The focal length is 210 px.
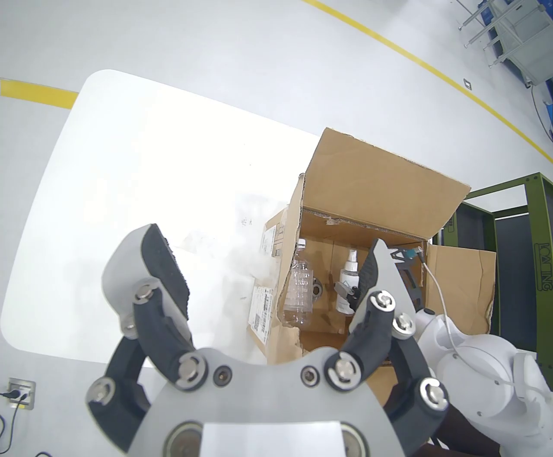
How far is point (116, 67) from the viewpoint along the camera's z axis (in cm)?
100.8

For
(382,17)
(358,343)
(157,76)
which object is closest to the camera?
(358,343)

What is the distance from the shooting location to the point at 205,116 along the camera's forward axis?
0.48 m

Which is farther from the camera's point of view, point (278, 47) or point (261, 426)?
point (278, 47)

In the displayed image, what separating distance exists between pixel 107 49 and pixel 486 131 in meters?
3.32

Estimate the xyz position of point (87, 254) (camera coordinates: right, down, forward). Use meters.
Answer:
(-0.341, 0.044, 0.372)

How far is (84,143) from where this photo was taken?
0.40 meters

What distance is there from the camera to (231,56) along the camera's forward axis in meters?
1.22

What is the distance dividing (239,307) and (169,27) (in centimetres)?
161.3

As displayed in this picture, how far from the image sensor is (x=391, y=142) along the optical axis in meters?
1.50

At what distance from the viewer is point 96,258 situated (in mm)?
375

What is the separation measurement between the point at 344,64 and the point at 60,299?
2.01m

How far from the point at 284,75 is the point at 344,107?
467mm

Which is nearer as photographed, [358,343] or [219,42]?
[358,343]

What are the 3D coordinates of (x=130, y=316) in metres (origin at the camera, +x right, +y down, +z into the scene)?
(-0.056, 0.035, 0.081)

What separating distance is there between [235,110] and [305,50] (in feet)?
4.46

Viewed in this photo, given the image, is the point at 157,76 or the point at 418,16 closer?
the point at 157,76

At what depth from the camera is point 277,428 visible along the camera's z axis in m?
0.05

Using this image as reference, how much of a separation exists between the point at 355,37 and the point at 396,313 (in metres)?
2.29

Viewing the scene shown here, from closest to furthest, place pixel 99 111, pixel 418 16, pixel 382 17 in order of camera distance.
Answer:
pixel 99 111
pixel 382 17
pixel 418 16

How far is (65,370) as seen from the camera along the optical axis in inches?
13.17

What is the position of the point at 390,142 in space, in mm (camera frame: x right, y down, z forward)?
(902, -653, 1499)

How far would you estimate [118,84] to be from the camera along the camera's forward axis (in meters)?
0.43
